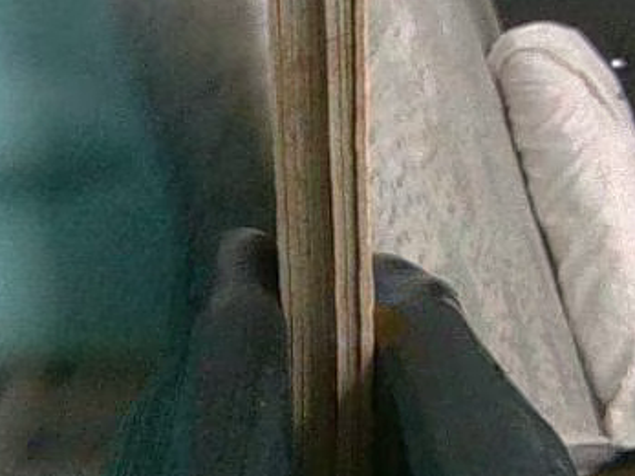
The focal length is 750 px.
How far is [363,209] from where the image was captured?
0.237 feet

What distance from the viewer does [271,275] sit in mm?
81

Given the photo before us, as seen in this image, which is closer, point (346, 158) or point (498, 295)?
point (346, 158)

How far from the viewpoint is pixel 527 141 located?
923mm

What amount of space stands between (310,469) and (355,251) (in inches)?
0.85

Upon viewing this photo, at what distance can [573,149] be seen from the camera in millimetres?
906

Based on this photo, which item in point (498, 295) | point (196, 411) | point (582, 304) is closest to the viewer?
point (196, 411)

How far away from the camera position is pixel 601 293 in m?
0.852

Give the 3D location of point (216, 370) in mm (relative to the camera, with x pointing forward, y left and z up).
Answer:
(66, 9, -12)

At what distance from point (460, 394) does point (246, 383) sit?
0.062ft

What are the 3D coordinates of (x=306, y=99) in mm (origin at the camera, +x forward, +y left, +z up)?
(73, 1, 14)

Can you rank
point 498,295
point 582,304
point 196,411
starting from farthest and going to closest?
point 582,304 → point 498,295 → point 196,411

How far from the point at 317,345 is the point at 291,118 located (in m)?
0.022

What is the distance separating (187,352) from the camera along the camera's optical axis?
0.226ft

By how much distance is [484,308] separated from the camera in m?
0.437

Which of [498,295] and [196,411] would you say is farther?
[498,295]

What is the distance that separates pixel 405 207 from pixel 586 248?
0.592 m

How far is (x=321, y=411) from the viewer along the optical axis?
0.073 metres

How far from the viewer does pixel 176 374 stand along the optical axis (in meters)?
0.067

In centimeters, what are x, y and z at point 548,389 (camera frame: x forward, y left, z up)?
(53.7, -16.0, -10.5)

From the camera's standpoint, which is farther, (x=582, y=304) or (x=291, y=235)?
(x=582, y=304)
